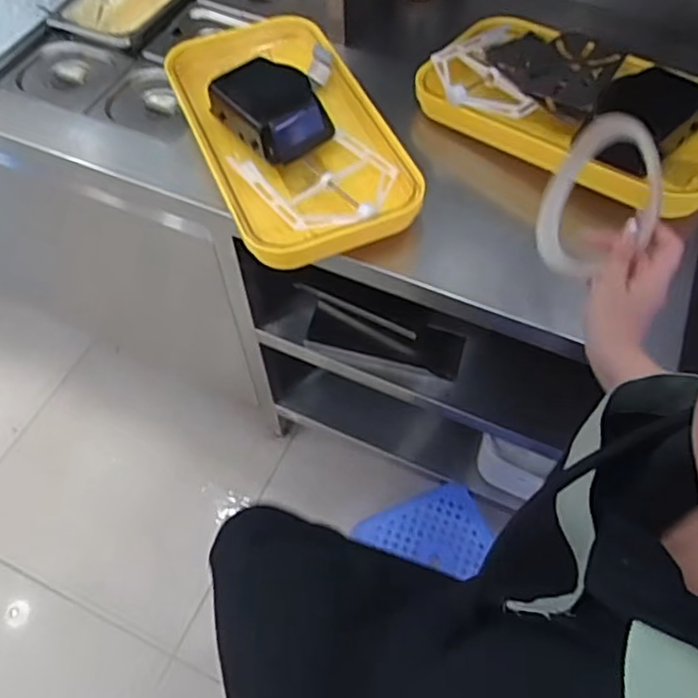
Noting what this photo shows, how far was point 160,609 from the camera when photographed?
1405mm

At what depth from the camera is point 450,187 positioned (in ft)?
3.092

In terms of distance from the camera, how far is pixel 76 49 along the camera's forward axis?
42.84 inches

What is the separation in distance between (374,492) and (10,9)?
4.143ft

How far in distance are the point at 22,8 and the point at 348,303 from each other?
935 millimetres

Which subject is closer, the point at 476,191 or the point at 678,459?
the point at 678,459

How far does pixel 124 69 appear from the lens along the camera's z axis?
107.7 centimetres

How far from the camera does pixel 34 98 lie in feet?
3.278

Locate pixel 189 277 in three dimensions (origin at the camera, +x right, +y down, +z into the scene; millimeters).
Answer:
(-418, -188, 1717)

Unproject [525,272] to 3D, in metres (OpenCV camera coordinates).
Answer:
(0.227, -0.098, 0.841)

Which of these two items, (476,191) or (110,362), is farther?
(110,362)

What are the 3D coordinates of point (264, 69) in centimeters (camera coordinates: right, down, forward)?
(-11.6, -38.4, 89.4)

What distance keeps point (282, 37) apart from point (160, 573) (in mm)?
1119

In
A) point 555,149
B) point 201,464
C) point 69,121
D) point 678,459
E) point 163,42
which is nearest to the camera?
point 678,459

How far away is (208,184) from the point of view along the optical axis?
87.9 centimetres

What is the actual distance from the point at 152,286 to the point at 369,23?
3.028 feet

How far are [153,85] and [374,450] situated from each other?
808 millimetres

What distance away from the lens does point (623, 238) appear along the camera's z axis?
1.983 ft

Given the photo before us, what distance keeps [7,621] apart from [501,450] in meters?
1.069

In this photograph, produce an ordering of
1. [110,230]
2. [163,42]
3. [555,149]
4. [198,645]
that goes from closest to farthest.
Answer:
[555,149] → [163,42] → [198,645] → [110,230]

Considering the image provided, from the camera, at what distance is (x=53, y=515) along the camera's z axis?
1495 millimetres

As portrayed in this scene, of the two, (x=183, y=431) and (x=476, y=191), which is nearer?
(x=476, y=191)

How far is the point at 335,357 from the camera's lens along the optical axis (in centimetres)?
112.2
